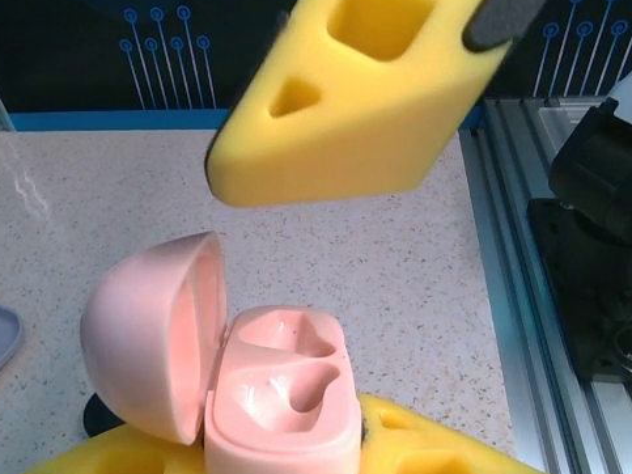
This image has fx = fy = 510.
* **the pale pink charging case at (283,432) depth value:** 62mm
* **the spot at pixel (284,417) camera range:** 65mm
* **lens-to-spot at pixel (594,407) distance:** 367mm
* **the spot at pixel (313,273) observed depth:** 471mm
